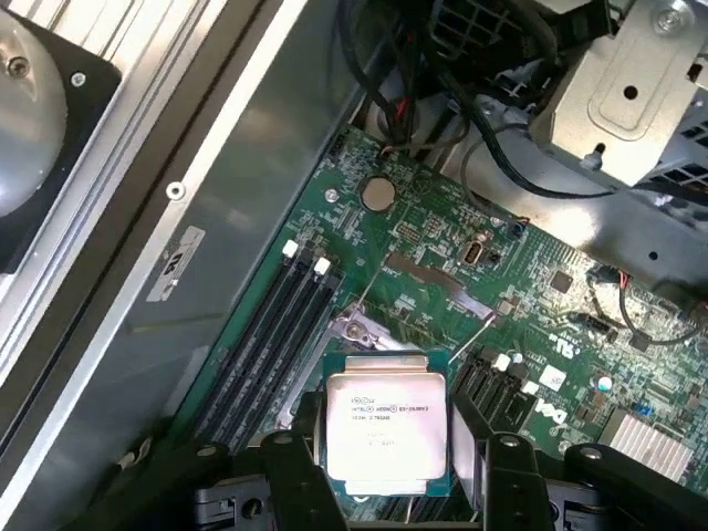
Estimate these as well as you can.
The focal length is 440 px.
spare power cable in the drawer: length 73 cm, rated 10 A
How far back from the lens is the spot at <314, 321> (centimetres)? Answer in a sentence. The depth at the spot at <314, 321> is 25.6 cm.
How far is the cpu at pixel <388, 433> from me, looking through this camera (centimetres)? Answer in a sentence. The cpu at pixel <388, 433> lies at roughly 14.0 cm from the camera.
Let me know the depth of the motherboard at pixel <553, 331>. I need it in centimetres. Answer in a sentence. The distance from the camera to the motherboard at pixel <553, 331> comes out to 26.1 cm.
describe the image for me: A black gripper holds a CPU above a green motherboard inside an open metal computer chassis, with black memory slots and cables around it.
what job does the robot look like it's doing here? Installing or removing a CPU
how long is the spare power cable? The spare power cable is 73 cm long.
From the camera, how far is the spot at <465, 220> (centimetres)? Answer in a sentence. The z-distance from the camera to the spot at <465, 220> is 26.4 cm.
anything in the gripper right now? Yes, it's holding a CPU with a silver metal lid and green edges.
